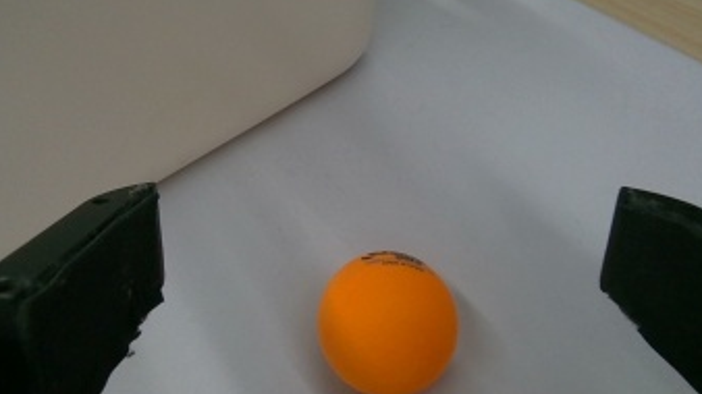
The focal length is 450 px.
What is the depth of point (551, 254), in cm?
16.4
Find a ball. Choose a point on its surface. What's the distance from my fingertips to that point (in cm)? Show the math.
Where the fingertips would meet: at (371, 189), depth ≈ 11.2 cm
Ball: at (389, 324), depth ≈ 11.7 cm
Ahead = object depth - fingertip depth = 11.7 - 11.2 = 0.5 cm
Right of the fingertips ≈ 0.5 cm
Down from the fingertips ≈ 3.5 cm
Straight-line distance = sqrt(ahead^2 + right^2 + down^2) = sqrt(0.5^2 + 0.5^2 + 3.5^2) = 3.6 cm
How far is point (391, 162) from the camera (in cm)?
19.2
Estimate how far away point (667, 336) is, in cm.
7.8
